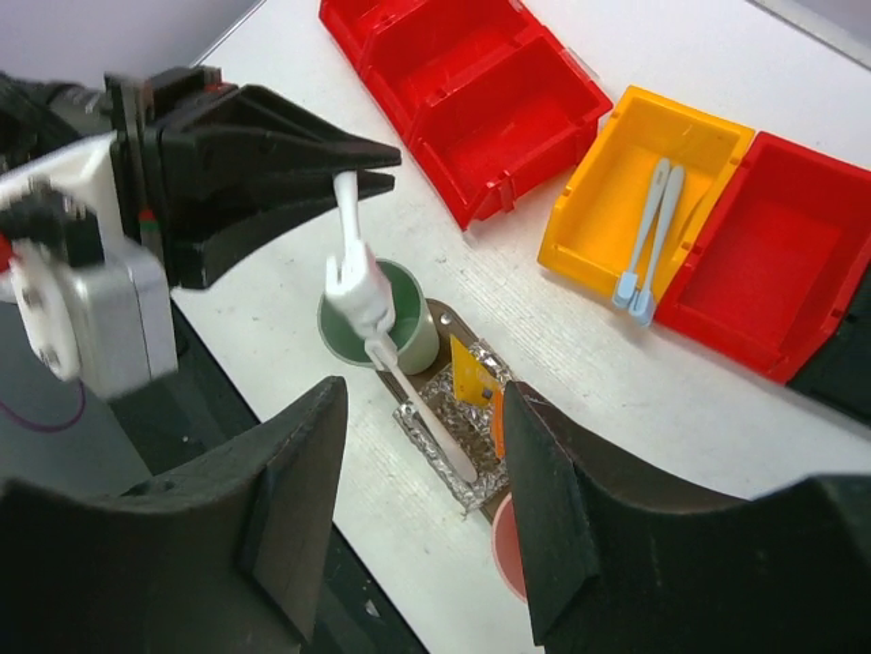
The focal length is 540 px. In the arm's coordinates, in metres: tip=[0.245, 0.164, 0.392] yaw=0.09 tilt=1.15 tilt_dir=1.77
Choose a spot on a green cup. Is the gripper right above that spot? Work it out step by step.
Green cup: pixel (415, 337)
Going straight down, the gripper lands at: (520, 450)
Error right in the picture ~ -0.065 m
Error up in the picture ~ 0.079 m
Picture right, in the arm's axes = (cos(yaw), sin(yaw)) = (cos(0.09), sin(0.09)) = (0.996, 0.090)
Picture up, in the arm's axes = (-sin(yaw), cos(yaw)) = (-0.090, 0.996)
Move = error right * picture right + error up * picture up = -0.065 * (0.996, 0.090) + 0.079 * (-0.090, 0.996) = (-0.072, 0.073) m
Goal = tip + move = (0.245, 0.164) + (-0.072, 0.073) = (0.173, 0.237) m
Length of the move = sqrt((-0.072)**2 + 0.073**2) = 0.103 m
Lined up (within 0.02 m)? 0.103 >= 0.02, so no
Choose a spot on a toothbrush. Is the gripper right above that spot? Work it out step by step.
Toothbrush: pixel (643, 309)
Going straight down, the gripper lands at: (520, 450)
Error right in the picture ~ 0.114 m
Error up in the picture ~ 0.113 m
Picture right, in the arm's axes = (cos(yaw), sin(yaw)) = (cos(0.09), sin(0.09)) = (0.996, 0.090)
Picture up, in the arm's axes = (-sin(yaw), cos(yaw)) = (-0.090, 0.996)
Move = error right * picture right + error up * picture up = 0.114 * (0.996, 0.090) + 0.113 * (-0.090, 0.996) = (0.103, 0.123) m
Goal = tip + move = (0.245, 0.164) + (0.103, 0.123) = (0.348, 0.287) m
Length of the move = sqrt(0.103**2 + 0.123**2) = 0.160 m
Lined up (within 0.02 m)? 0.160 >= 0.02, so no
